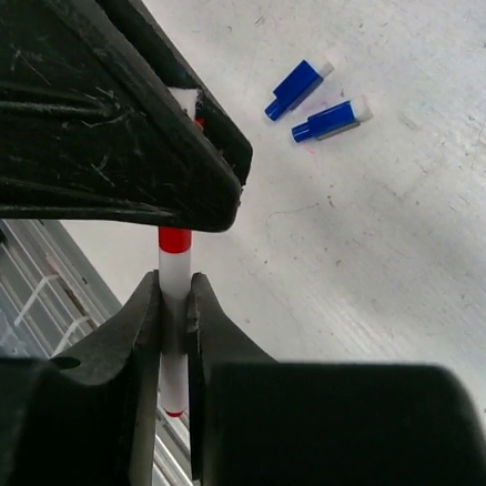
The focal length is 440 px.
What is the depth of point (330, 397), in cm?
3.3
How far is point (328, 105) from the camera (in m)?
0.23
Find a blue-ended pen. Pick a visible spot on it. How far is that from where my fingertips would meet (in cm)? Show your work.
Where the fingertips would meet: at (178, 283), depth ≈ 14.9 cm
Blue-ended pen: at (347, 114), depth ≈ 21.5 cm
Ahead = object depth − fingertip depth = 21.5 − 14.9 = 6.6 cm
Right of the fingertips ≈ 8.1 cm
Down from the fingertips ≈ -7.6 cm
Total distance = √(ahead² + right² + down²) = √(6.6² + 8.1² + (-7.6)²) = 12.9 cm
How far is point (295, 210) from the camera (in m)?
0.25
